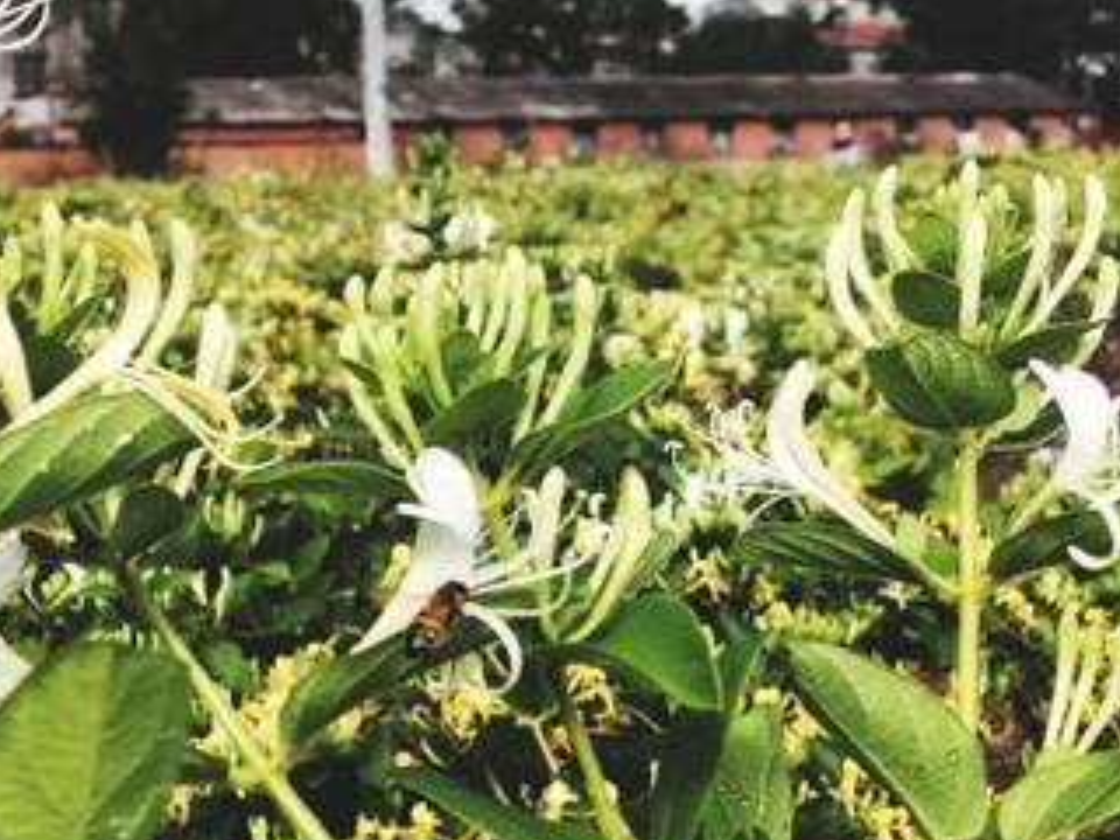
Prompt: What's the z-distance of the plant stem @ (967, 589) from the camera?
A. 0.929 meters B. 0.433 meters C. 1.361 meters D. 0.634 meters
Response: D

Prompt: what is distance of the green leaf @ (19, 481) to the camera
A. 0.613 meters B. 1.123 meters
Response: A

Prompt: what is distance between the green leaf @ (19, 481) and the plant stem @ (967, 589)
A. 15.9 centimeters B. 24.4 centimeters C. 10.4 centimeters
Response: A

